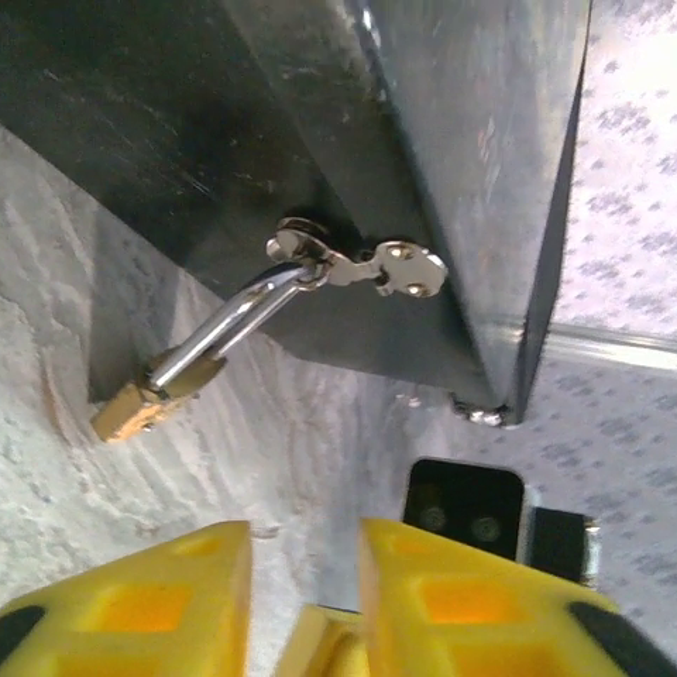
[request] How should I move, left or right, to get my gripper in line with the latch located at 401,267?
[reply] right
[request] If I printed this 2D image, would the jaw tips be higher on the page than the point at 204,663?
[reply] yes
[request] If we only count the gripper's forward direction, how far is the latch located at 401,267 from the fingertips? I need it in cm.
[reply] 3.3
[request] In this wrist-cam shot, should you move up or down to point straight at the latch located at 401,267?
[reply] up
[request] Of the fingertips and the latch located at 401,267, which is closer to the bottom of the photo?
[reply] the fingertips
